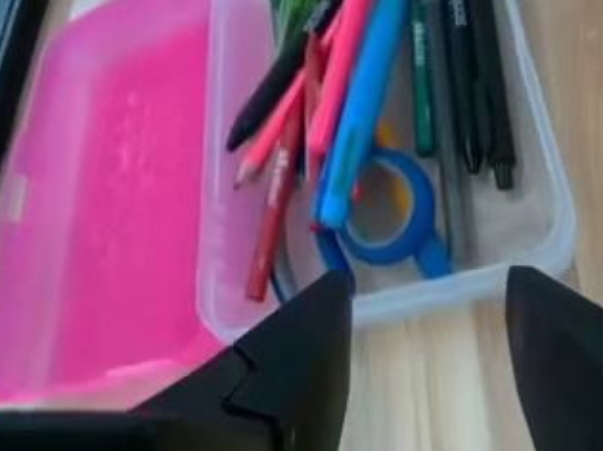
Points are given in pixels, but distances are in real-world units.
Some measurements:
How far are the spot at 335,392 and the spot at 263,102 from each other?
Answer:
193 mm
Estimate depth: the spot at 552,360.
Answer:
81 mm
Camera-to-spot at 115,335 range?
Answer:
303 mm
